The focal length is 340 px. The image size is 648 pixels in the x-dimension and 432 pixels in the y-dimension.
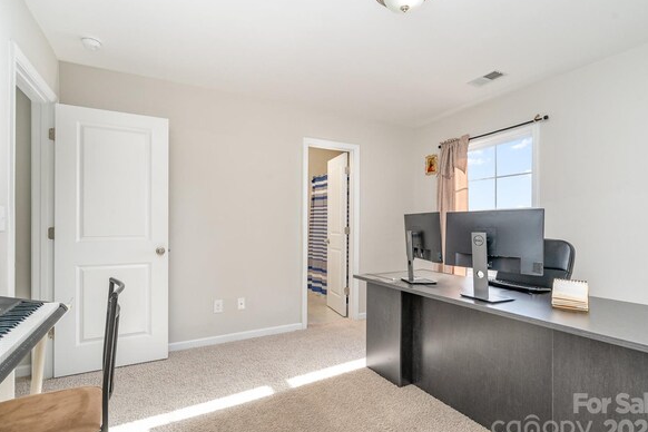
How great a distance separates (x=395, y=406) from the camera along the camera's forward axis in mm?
2184

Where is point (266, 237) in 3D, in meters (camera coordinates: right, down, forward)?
(-0.61, 0.23, 3.65)

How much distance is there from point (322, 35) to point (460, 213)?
155cm

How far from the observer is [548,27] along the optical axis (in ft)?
7.50

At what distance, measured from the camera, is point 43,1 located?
2.11 m

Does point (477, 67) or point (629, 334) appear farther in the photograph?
point (477, 67)

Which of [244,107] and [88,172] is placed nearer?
[88,172]

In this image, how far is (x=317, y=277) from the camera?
5776mm

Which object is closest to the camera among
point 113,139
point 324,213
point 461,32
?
point 461,32

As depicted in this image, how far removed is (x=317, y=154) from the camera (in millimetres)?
6423

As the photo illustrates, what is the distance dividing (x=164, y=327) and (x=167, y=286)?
356 millimetres

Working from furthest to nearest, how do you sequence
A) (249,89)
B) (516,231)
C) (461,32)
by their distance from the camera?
(249,89), (461,32), (516,231)

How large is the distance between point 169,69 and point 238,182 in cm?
114

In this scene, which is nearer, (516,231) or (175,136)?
(516,231)

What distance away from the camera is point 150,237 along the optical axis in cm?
296

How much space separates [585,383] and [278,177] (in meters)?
3.00

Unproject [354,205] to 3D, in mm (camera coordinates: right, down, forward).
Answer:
(385, -129, 4261)

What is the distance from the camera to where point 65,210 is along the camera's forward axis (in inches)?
105

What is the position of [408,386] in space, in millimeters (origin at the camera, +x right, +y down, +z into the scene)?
(614, 1247, 2460)

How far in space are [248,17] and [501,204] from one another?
2.95 metres

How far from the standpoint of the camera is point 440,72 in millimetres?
3014

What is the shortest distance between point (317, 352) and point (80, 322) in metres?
1.94

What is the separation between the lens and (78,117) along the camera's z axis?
8.92ft
